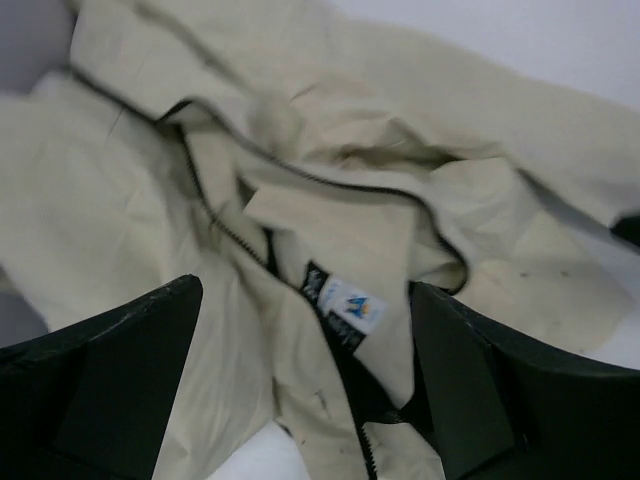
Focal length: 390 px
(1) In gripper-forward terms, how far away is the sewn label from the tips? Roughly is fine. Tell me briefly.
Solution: Estimated 2 in.
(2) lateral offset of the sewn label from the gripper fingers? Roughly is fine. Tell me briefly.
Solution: 1 in right to line up with the sewn label.
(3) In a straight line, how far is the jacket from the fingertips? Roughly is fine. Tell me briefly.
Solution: 6 in, roughly.
